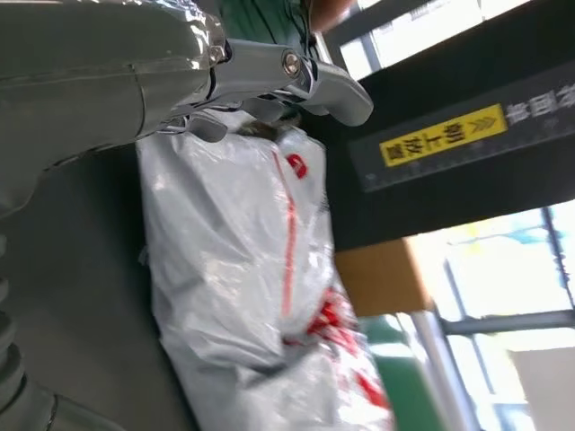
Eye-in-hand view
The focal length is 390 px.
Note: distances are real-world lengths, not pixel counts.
What is the direct line distance between the point at column 527, row 138 and the point at column 494, row 141? No need to be exact.
-> 0.02 meters
The point at column 83, row 308 is how far from the camera?
A: 0.18 meters
B: 0.09 meters
-> A: 0.18 meters
Can you tell how far the point at column 394, row 114 is from the camera?
A: 0.32 meters
B: 0.69 meters
C: 1.51 meters
D: 0.15 meters
-> A: 0.32 meters
Give me the direct distance from the point at column 426, row 102 to the point at column 221, row 199.
A: 0.10 meters
B: 0.37 meters
C: 0.19 meters
D: 0.73 meters
-> C: 0.19 meters
distance the point at column 83, row 308 and the point at column 394, row 114
A: 0.44 meters
B: 0.26 meters
C: 0.10 meters
D: 0.16 meters
-> B: 0.26 meters
What is the distance between the camera and the point at column 426, row 102?
A: 0.17 meters
B: 0.31 meters
-> B: 0.31 meters
Do you think the point at column 221, row 199 or the point at column 527, row 138 is closer to the camera?
A: the point at column 221, row 199
B: the point at column 527, row 138
-> A: the point at column 221, row 199
